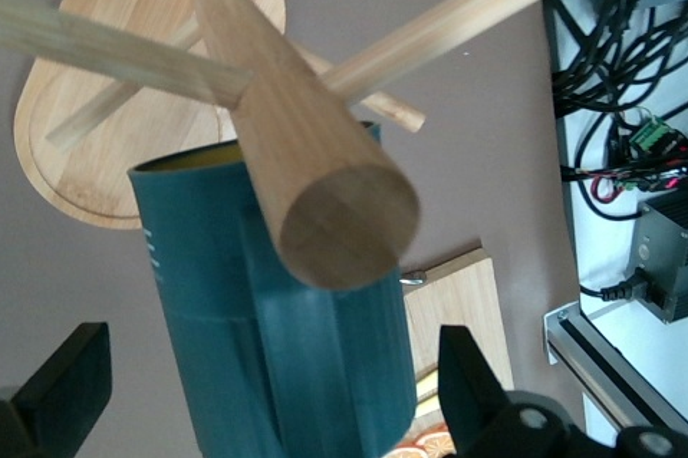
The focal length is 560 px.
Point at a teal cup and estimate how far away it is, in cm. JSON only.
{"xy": [296, 371], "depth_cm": 13.7}
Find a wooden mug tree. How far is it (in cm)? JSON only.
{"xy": [341, 208], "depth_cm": 8.6}
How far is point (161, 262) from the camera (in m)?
0.155
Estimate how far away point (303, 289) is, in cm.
13.2
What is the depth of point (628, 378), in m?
0.505
